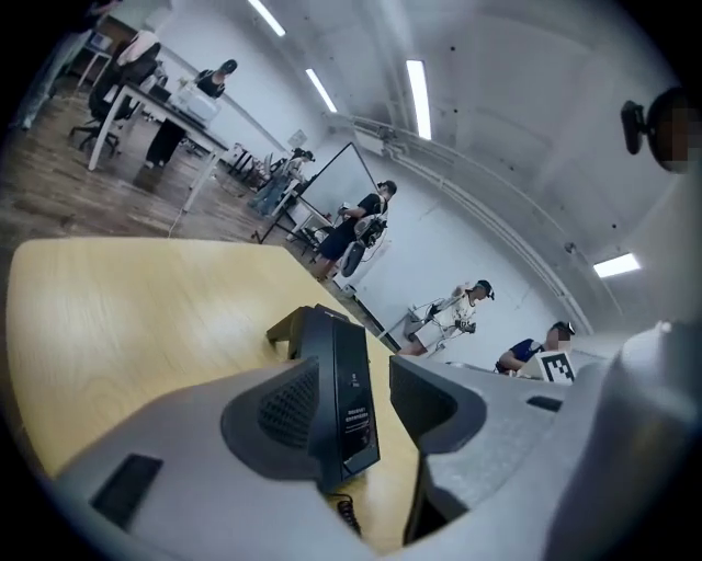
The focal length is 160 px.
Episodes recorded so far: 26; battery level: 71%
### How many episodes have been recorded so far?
So far, 26 episodes have been recorded.

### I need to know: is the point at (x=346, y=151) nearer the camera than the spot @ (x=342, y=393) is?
Nope

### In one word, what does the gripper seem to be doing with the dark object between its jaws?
Grasping

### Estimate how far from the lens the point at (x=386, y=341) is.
9.1 ft

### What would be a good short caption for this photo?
Gripper at a wooden table in a busy workroom

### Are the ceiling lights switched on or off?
Switched on

